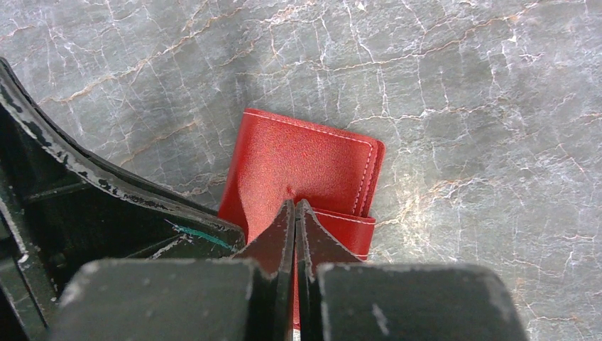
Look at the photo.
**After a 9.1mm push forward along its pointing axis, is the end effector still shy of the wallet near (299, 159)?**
Yes

